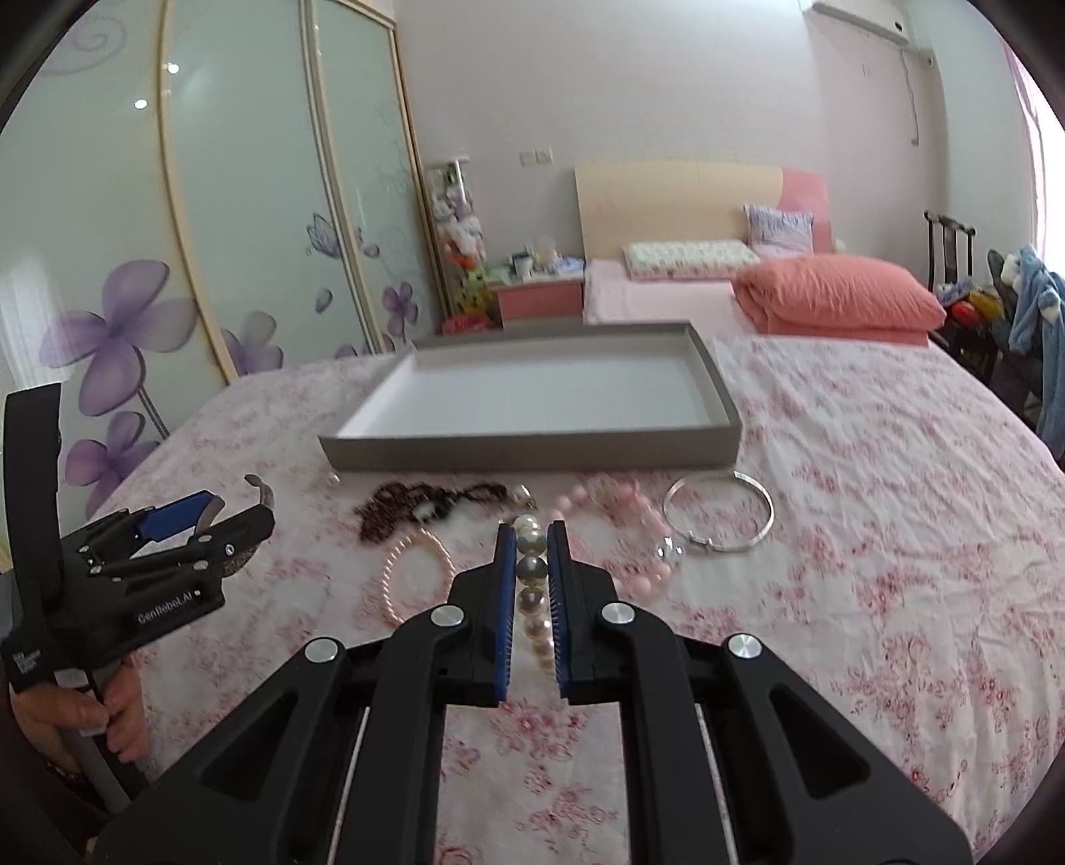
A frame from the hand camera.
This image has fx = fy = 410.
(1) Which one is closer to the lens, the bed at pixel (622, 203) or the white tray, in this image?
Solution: white tray
